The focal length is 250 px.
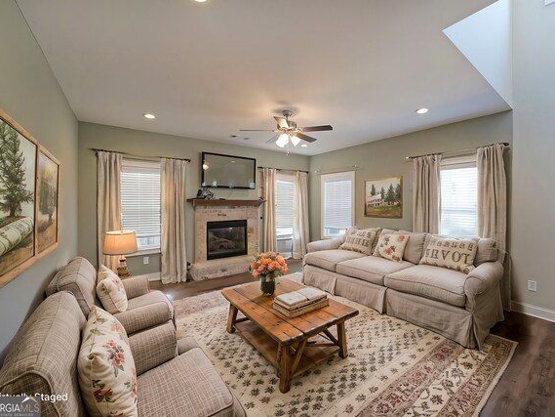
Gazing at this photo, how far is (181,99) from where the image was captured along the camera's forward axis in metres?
3.02

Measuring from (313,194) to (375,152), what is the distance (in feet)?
6.35

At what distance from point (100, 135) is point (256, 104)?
104 inches

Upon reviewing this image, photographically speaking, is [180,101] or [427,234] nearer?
[180,101]

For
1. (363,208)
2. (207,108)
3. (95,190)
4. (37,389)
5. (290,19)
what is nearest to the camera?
(37,389)

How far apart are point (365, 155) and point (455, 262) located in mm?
2679

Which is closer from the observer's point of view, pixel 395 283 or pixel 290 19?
pixel 290 19

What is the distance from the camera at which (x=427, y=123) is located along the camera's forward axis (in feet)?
12.2

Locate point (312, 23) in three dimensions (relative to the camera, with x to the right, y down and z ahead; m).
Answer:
(0.24, -1.25, 1.70)

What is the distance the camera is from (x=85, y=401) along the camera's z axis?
107 cm

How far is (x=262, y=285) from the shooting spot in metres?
2.65

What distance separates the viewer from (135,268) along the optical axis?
14.4 ft

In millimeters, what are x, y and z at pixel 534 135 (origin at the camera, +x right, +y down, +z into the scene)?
(3148, -895, 2931)

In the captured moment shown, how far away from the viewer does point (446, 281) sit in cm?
264

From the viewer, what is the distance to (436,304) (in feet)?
8.68

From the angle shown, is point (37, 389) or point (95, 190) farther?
point (95, 190)

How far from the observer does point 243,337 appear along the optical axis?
2539 millimetres

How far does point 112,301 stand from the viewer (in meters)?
2.16

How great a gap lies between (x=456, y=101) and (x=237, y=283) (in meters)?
4.06

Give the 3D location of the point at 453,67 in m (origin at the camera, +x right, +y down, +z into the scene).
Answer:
(1.58, -1.26, 2.19)

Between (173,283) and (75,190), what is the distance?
2.00m

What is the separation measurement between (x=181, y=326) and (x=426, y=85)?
371 cm

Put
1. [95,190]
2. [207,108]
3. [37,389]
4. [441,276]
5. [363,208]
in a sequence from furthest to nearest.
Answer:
[363,208] → [95,190] → [207,108] → [441,276] → [37,389]
